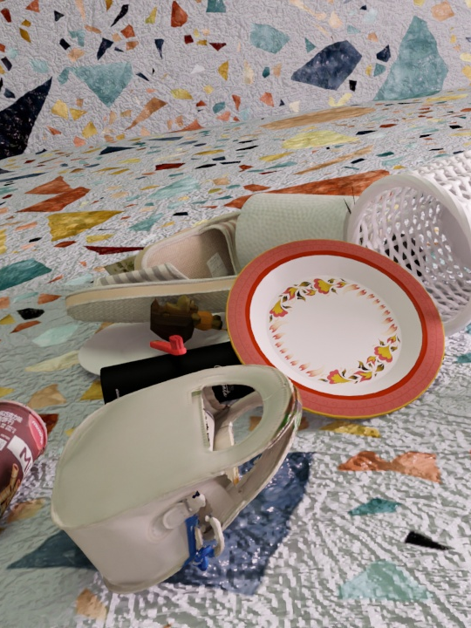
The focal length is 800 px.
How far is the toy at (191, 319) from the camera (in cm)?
94.8
